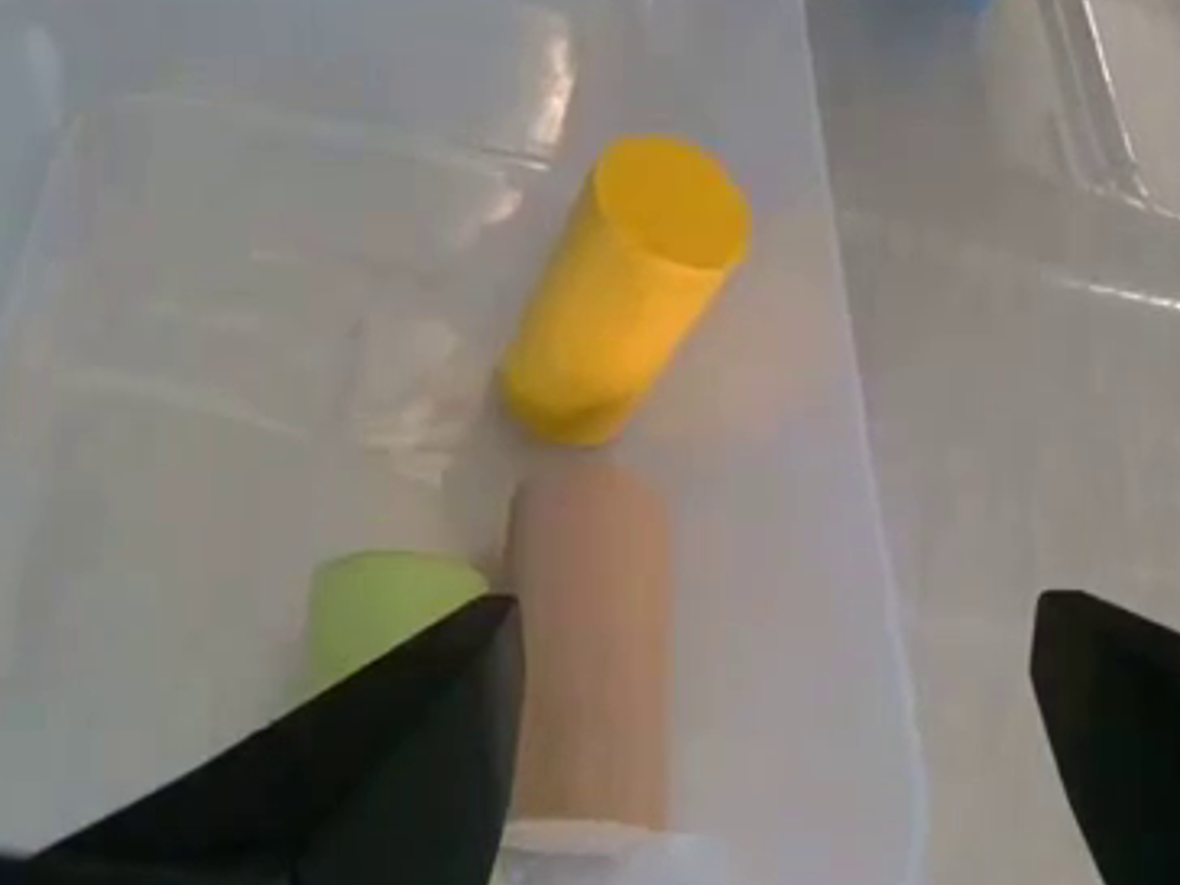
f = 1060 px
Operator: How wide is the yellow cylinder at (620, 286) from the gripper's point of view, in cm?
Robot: Close to 2.8 centimetres.
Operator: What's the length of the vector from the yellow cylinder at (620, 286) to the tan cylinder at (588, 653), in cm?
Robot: Estimated: 6.2 centimetres.
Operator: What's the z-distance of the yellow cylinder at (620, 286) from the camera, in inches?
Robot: Its depth is about 7.1 inches.
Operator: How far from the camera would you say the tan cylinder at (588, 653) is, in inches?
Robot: It's 6.7 inches away.
